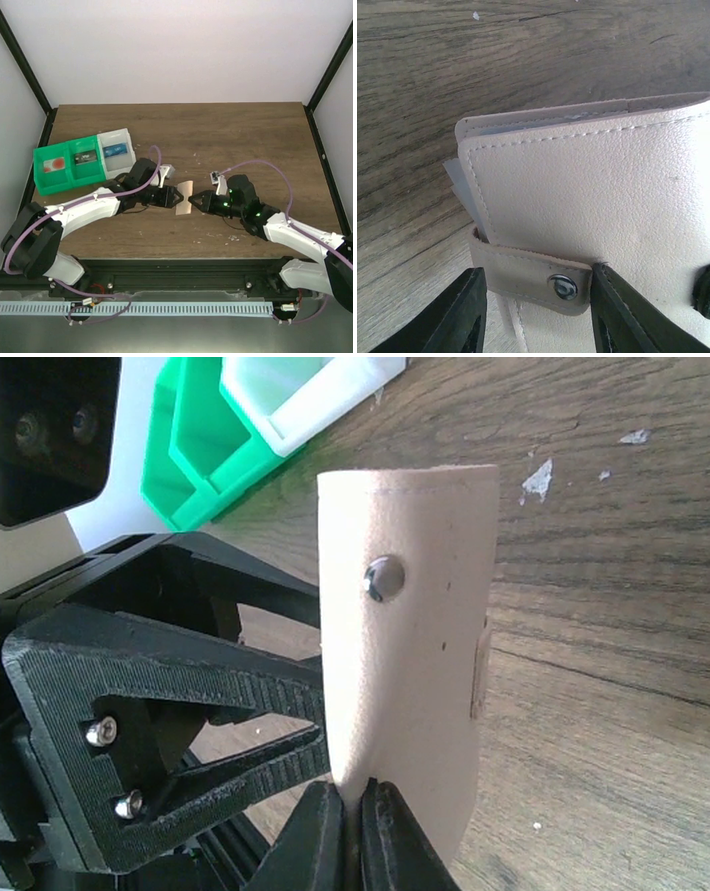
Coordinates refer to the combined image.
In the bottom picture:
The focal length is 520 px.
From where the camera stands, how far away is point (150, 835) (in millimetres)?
122

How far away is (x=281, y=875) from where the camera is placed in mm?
61

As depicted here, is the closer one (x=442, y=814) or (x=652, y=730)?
(x=442, y=814)

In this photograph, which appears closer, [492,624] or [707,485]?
[707,485]

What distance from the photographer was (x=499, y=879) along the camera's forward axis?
21.9 cm

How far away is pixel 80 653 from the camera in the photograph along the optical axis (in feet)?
0.336

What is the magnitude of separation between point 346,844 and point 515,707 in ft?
0.533

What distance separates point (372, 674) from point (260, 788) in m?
0.059

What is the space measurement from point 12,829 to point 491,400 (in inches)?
10.38

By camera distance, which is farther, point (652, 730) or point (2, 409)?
point (652, 730)

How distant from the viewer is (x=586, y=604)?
0.676 feet

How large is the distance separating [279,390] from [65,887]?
38.9 centimetres

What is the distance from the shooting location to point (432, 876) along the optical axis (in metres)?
0.061

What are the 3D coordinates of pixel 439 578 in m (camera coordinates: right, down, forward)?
(0.014, -0.007, 0.085)

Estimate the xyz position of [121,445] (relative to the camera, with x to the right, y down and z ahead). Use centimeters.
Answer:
(-29.1, -22.1, 63.8)

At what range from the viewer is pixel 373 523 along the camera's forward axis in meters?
0.074

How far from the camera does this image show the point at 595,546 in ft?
0.678
